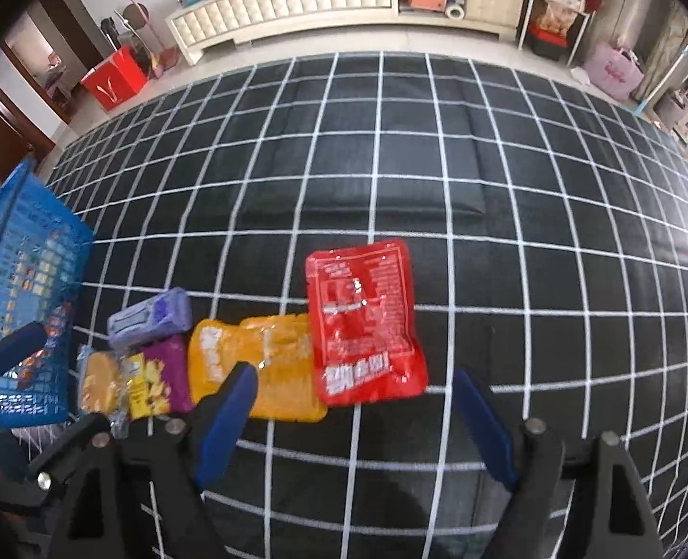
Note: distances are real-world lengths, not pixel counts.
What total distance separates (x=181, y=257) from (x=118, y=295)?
81 mm

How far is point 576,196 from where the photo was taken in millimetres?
171

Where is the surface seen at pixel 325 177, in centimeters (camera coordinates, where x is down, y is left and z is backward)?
(-7.4, 1.4, -20.3)

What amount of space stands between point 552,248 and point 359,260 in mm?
134

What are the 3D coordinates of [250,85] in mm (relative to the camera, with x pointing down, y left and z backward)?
(-220, 108, -264)

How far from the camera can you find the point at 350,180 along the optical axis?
0.199 m

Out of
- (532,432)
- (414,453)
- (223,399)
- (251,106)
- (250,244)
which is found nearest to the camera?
(532,432)

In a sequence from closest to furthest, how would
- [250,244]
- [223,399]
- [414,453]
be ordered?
[223,399] → [414,453] → [250,244]

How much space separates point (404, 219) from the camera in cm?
18.3

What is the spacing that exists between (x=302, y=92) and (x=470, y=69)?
0.590ft

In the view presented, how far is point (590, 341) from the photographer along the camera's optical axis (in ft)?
0.455

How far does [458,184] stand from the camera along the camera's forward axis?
0.187 meters

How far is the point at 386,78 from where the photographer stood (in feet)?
0.773

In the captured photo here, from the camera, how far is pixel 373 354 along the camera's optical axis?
6.08 inches

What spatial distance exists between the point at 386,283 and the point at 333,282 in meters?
0.030

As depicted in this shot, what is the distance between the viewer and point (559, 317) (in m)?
0.148

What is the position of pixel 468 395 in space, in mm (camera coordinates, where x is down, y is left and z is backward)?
(42, -45, -93)

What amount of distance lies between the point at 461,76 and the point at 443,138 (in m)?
0.109

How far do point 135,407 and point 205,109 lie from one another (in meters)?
0.303

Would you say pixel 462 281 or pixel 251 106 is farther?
pixel 251 106

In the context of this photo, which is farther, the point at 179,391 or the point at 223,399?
the point at 179,391

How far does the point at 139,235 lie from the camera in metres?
0.218

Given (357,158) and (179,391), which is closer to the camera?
(179,391)
